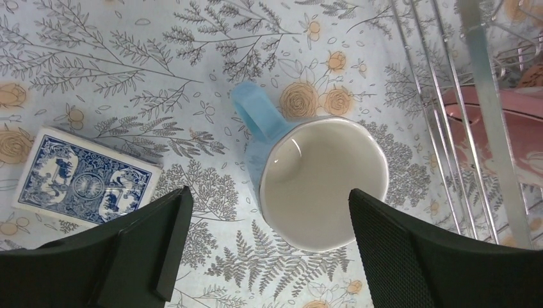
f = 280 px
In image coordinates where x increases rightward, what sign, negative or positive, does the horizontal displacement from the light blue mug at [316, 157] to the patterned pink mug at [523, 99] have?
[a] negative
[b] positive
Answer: b
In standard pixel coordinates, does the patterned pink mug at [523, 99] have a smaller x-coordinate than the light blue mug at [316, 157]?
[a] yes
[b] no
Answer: b
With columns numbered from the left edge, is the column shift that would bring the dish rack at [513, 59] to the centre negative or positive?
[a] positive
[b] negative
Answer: b
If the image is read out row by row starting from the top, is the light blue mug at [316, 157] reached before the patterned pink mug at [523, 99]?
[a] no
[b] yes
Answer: a
